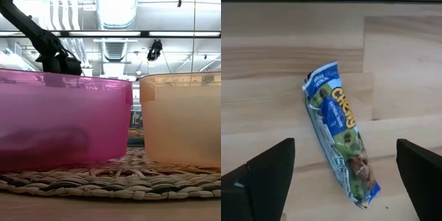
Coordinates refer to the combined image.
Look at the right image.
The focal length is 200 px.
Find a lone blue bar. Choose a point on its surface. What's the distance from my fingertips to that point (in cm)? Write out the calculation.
Where the fingertips would meet: at (346, 147), depth ≈ 11.0 cm
Lone blue bar: at (341, 130), depth ≈ 15.2 cm
Forward = object depth - fingertip depth = 15.2 - 11.0 = 4.2 cm
Right of the fingertips ≈ 0.0 cm
Down from the fingertips ≈ -0.5 cm
Distance = sqrt(forward^2 + right^2 + down^2) = sqrt(4.2^2 + 0.0^2 + (-0.5)^2) = 4.2 cm
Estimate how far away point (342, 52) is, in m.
0.159
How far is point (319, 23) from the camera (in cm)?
15.0
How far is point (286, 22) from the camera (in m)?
0.146
